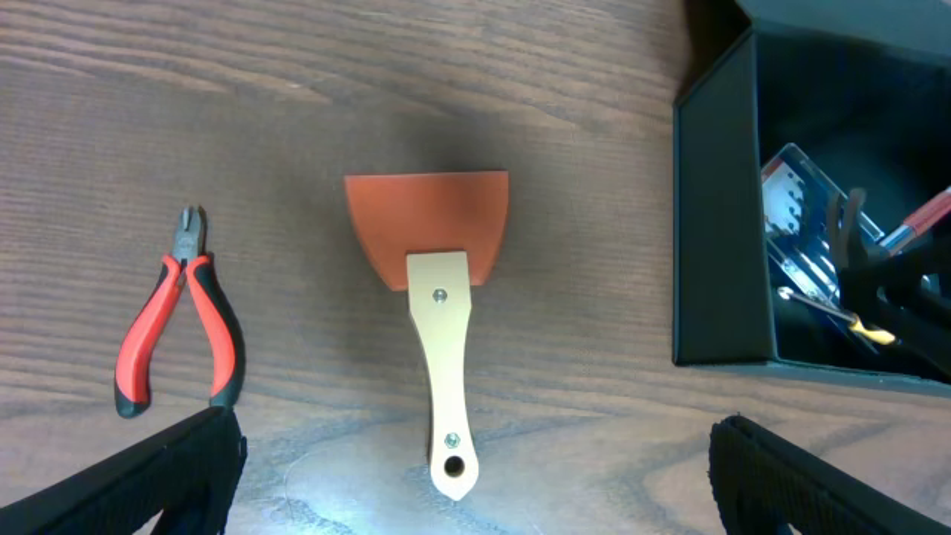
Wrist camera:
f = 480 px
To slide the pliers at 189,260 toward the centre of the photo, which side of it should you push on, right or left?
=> Left.
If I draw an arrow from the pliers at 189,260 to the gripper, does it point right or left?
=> Right.
